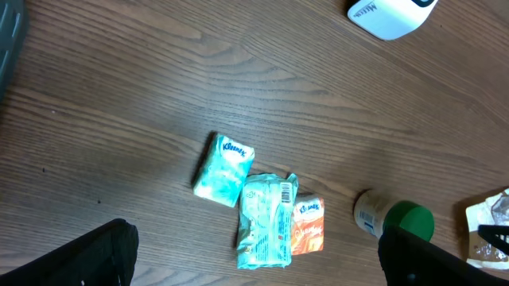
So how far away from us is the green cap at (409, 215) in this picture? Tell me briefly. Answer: Looks like 32.4 centimetres.
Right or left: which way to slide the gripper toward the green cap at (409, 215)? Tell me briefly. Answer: Right, no doubt.
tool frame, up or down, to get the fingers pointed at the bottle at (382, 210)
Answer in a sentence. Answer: In gripper coordinates, the vertical direction toward the bottle at (382, 210) is down.
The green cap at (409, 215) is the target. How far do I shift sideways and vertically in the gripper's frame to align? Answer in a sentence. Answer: It's 19.5 centimetres to the right and 15.3 centimetres down.
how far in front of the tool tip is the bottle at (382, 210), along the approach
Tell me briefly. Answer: Approx. 20.5 centimetres.
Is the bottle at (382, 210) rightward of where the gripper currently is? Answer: yep
